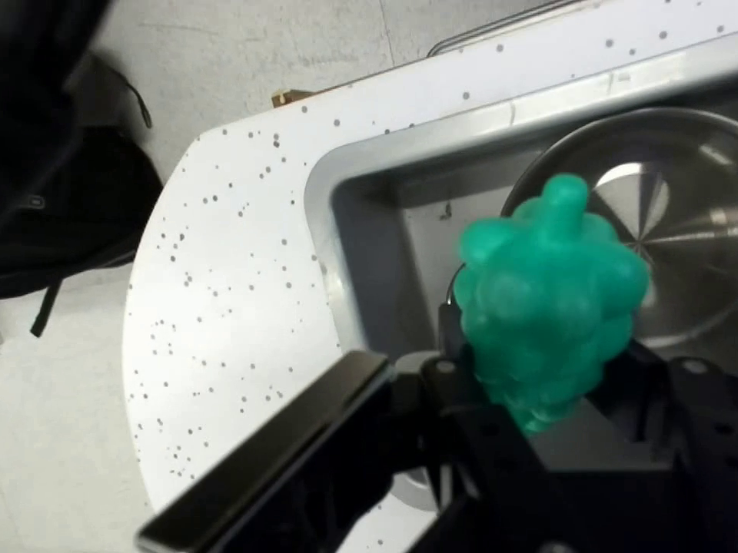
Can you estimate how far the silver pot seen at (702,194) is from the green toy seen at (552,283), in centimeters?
17.3 centimetres

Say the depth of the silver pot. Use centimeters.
26.2 centimetres

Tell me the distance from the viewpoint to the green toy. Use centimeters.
12.6 centimetres

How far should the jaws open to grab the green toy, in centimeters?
4.4 centimetres

